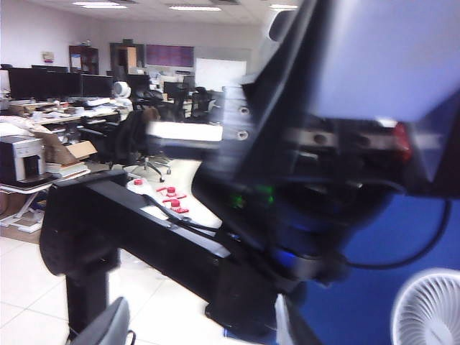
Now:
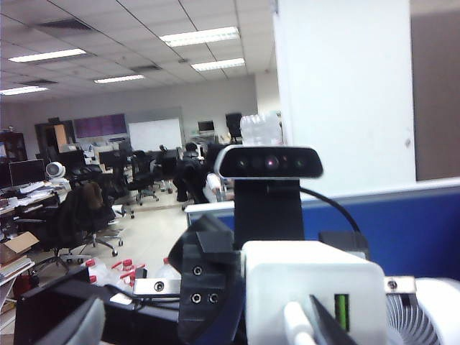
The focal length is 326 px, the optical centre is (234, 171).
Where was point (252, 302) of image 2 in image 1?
moved
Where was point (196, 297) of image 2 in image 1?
moved
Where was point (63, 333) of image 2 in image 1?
on the gripper
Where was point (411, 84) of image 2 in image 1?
out of view
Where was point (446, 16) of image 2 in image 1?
out of view
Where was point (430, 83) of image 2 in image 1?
out of view
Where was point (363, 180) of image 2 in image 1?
hidden
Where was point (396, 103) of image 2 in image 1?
out of view
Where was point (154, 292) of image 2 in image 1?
moved
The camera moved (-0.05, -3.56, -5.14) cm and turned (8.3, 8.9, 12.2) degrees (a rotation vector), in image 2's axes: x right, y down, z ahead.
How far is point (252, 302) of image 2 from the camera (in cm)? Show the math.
Same point in image 1: it moved, so can't triangulate
Depth by eye ≈ 9.7 cm
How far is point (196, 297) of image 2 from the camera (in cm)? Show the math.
Same point in image 1: it moved, so can't triangulate
Depth by eye ≈ 16.4 cm
